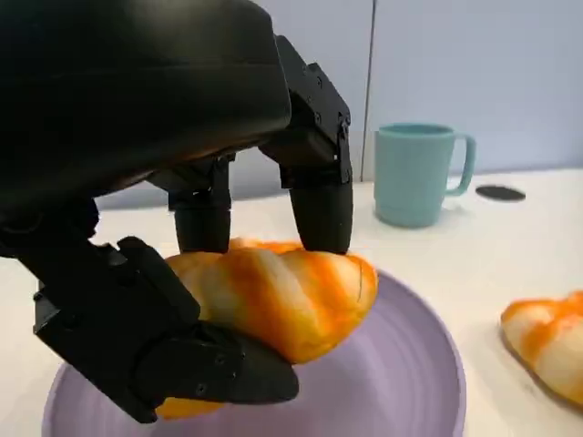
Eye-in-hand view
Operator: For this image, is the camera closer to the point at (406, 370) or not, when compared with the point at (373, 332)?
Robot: Yes.
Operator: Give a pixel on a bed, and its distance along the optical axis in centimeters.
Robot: I can't answer that: there isn't a bed in the photo.
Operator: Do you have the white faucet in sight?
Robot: No.
